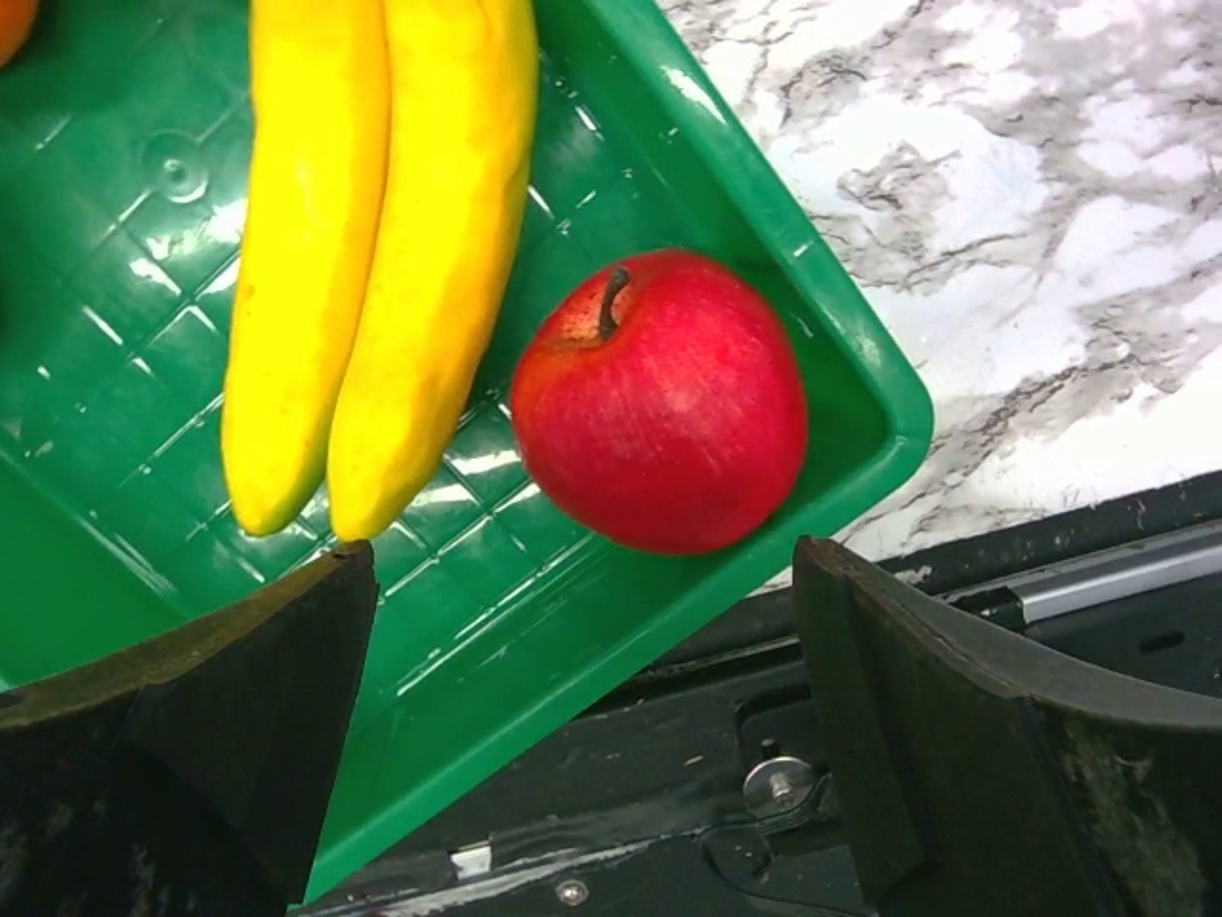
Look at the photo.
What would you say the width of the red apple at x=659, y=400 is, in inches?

Around 3.0 in.

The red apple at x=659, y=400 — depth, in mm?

Around 166 mm.

